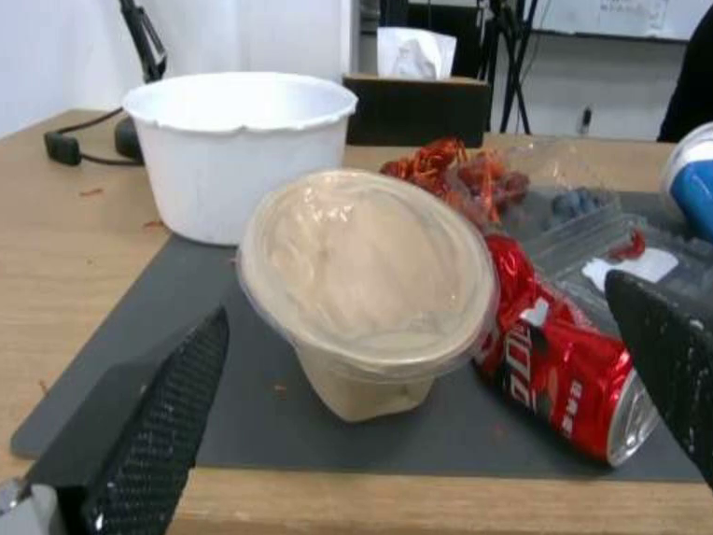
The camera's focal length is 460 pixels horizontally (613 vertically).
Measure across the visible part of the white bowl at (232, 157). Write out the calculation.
Physical size: about 17.8 cm
Opposite edges: (146, 164), (343, 150)
Size in pixels = sqrt((343 - 146)^2 + (164 - 150)^2) = 197 px
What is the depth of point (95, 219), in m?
0.463
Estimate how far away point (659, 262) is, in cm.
43.0
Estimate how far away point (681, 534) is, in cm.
21.4
